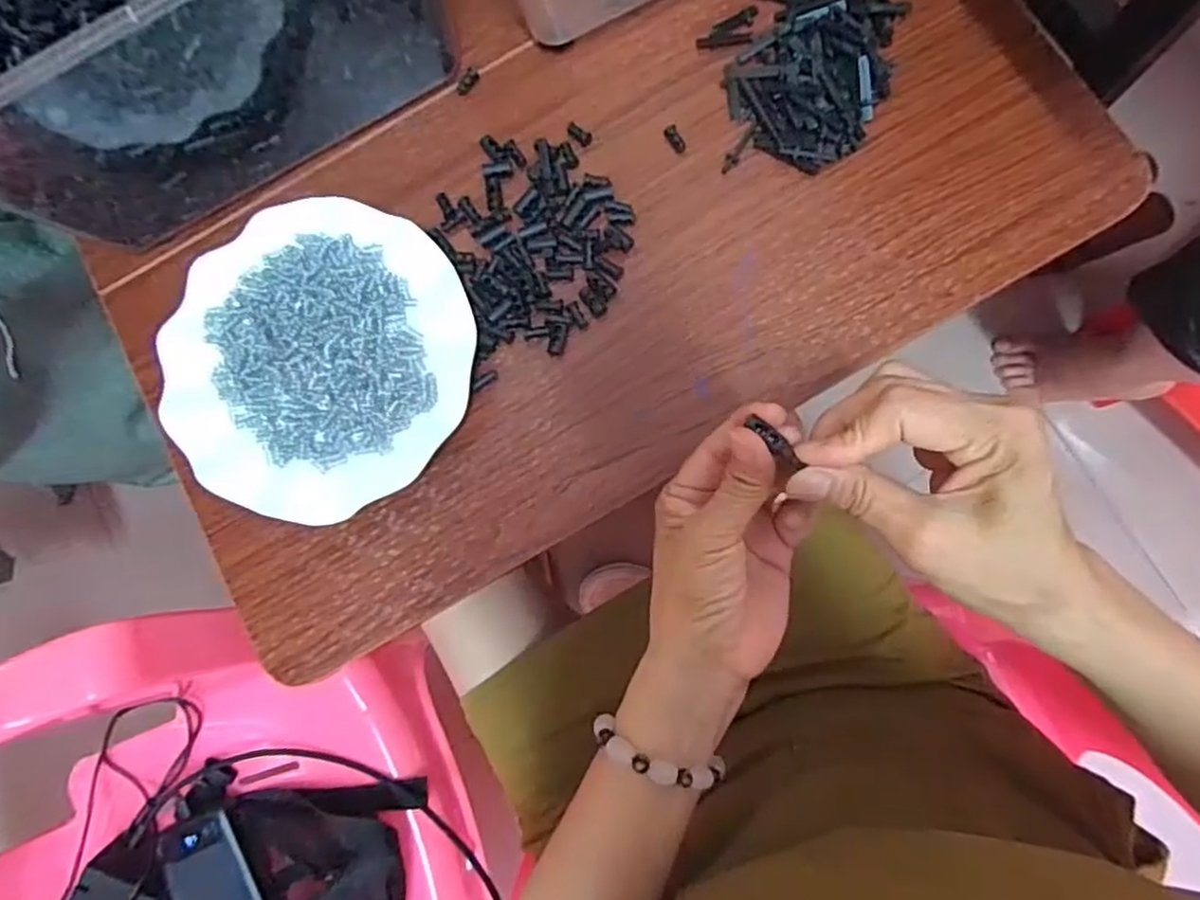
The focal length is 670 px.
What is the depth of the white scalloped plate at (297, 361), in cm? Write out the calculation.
Edges: (316, 197), (316, 526)
Actual size ≈ 19.5 cm
Apparent size = 526 − 197 = 329 px
Distance = focal length × actual size / apparent size = 670 × 19.5 / 329 = 39.7 cm
